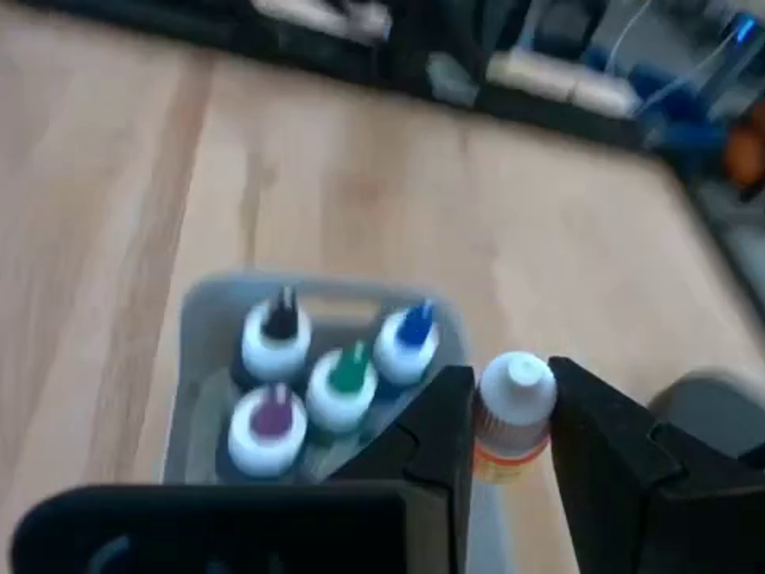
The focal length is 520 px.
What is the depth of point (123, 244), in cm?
31.9
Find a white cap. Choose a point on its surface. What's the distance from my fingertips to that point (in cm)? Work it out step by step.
Where the fingertips would meet: pixel (509, 377), depth ≈ 10.9 cm
White cap: pixel (515, 397), depth ≈ 9.1 cm
Forward = object depth - fingertip depth = 9.1 - 10.9 = -1.8 cm
Right of the fingertips ≈ -0.1 cm
Down from the fingertips ≈ 0.0 cm
Straight-line distance = √(forward² + right² + down²) = √((-1.8)² + (-0.1)² + 0.0²) = 1.8 cm
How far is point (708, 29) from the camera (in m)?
3.778
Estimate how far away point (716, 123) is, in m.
2.635
